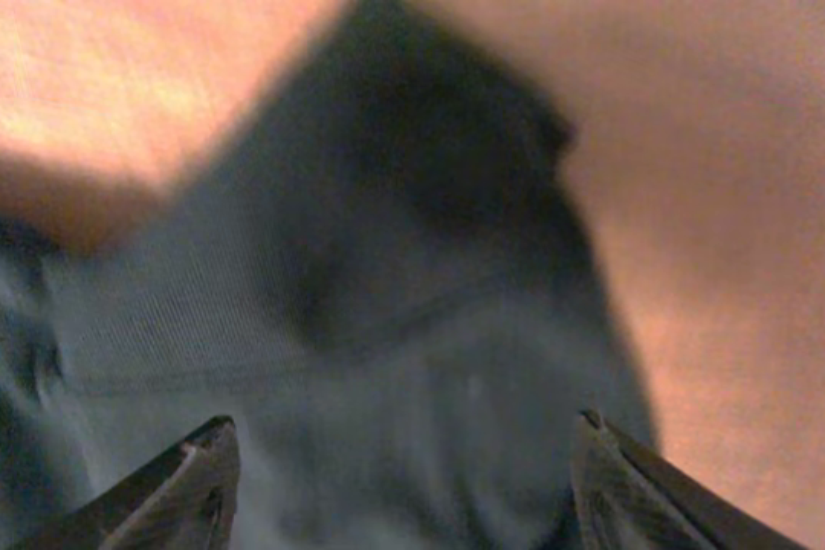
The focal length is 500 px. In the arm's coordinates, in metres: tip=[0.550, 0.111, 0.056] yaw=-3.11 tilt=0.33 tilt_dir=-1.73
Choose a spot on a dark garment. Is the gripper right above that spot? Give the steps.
Dark garment: pixel (355, 300)
Going straight down, the gripper lands at: (389, 373)
Error right in the image ≈ -0.010 m
Error up in the image ≈ 0.021 m
Image right, in the arm's axes = (cos(yaw), sin(yaw)) = (cos(-3.11), sin(-3.11)) = (-1.000, -0.032)
Image up, in the arm's axes = (-sin(yaw), cos(yaw)) = (0.032, -1.000)
Move = error right × image right + error up × image up = -0.010 × (-1.000, -0.032) + 0.021 × (0.032, -1.000) = (0.011, -0.021) m
Target = tip + move = (0.550, 0.111) + (0.011, -0.021) = (0.561, 0.090) m
Distance to move = √(0.011² + (-0.021)²) = 0.024 m
Lined up (within 0.02 m)? 0.024 ≥ 0.02, so no
